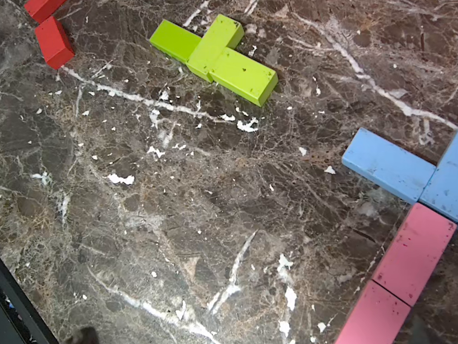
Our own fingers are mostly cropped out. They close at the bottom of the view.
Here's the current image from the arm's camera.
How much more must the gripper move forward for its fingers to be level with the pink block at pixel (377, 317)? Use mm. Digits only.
78
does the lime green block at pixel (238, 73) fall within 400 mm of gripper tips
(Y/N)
Y
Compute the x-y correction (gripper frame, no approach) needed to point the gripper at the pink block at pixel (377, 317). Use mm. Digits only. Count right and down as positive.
[+83, +86]
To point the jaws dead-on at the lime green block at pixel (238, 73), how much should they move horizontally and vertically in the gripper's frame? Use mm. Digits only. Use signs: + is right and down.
[-14, -35]
